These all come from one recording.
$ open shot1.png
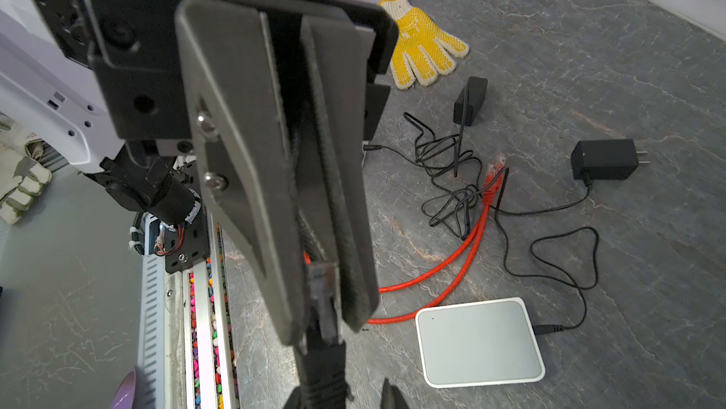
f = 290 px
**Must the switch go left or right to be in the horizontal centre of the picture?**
Left.

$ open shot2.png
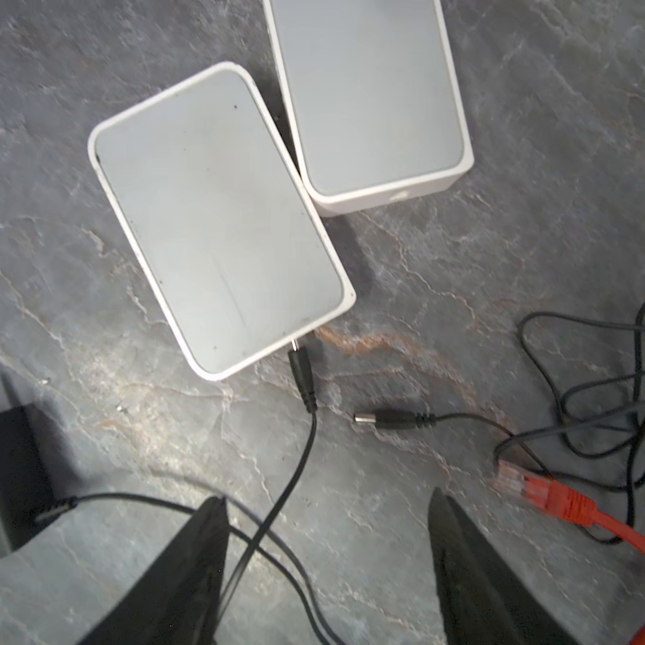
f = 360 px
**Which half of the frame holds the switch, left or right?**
Left.

